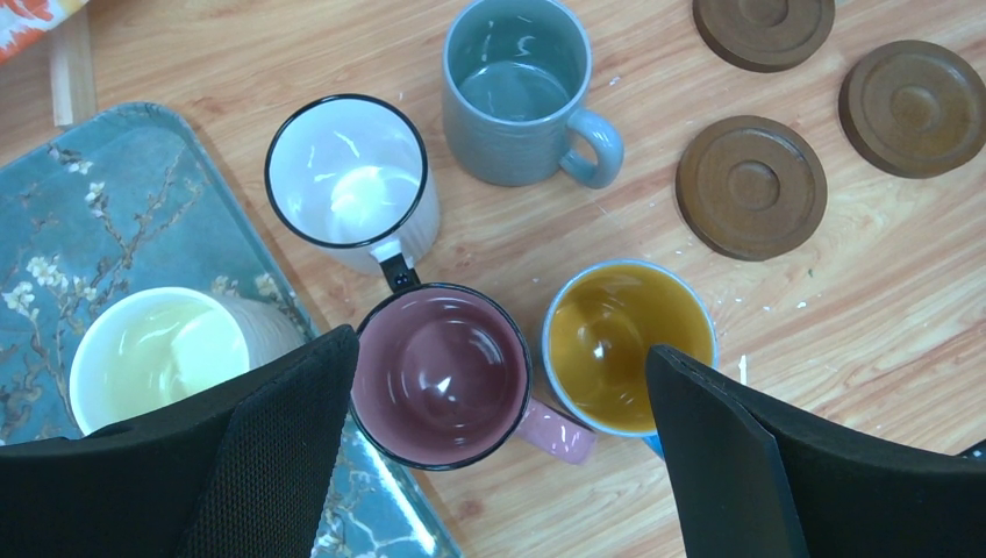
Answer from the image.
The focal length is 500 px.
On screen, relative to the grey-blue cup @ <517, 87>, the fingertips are lower.
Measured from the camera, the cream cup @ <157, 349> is 306 millimeters away.
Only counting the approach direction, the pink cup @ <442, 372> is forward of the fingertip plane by 89 millimeters.
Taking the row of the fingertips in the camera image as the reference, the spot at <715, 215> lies above it.
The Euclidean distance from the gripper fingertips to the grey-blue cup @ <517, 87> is 283 millimeters.
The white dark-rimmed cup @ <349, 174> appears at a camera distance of 330 millimeters.
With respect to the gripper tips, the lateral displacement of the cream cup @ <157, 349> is 213 millimeters to the left.
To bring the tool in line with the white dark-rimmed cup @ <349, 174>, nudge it left.
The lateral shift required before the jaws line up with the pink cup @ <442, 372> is 41 millimeters to the left.
